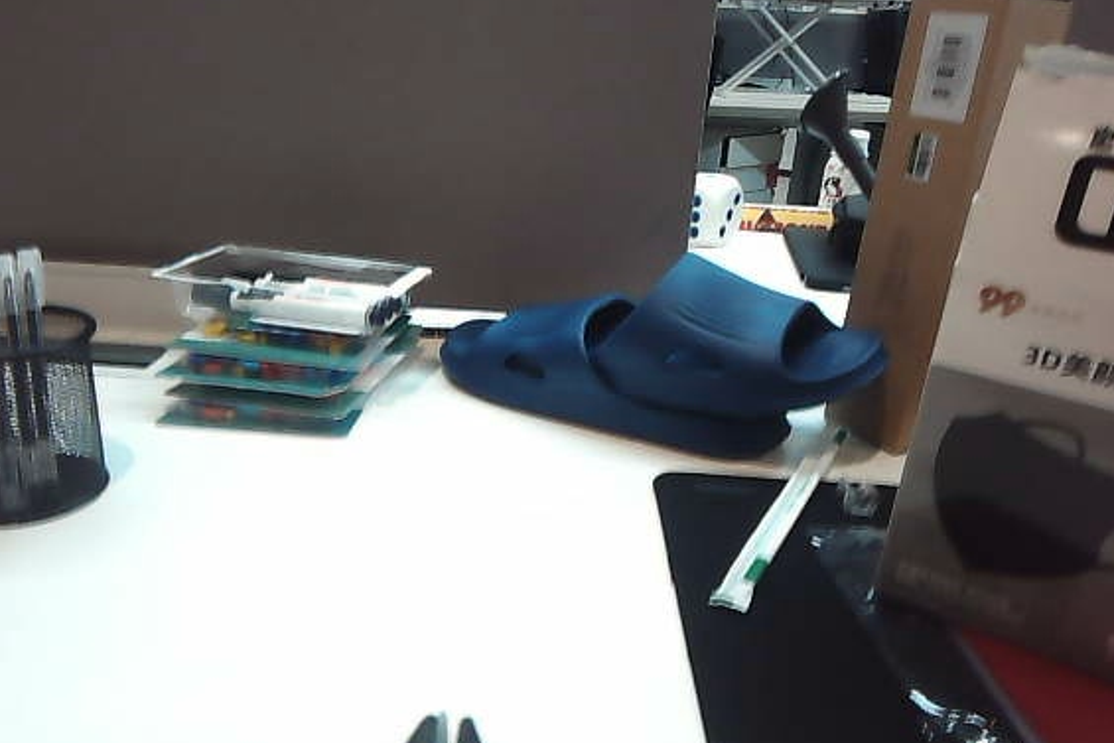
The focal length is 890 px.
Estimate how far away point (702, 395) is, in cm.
57.7
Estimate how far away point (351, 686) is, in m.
0.373
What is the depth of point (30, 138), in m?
0.748
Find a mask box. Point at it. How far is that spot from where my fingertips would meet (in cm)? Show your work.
Where the fingertips would meet: at (448, 740), depth ≈ 9.6 cm
Mask box: at (1022, 517), depth ≈ 38.5 cm
Forward = object depth − fingertip depth = 38.5 − 9.6 = 28.9 cm
Right of the fingertips ≈ 21.8 cm
Down from the fingertips ≈ 1.7 cm
Distance = √(forward² + right² + down²) = √(28.9² + 21.8² + 1.7²) = 36.2 cm
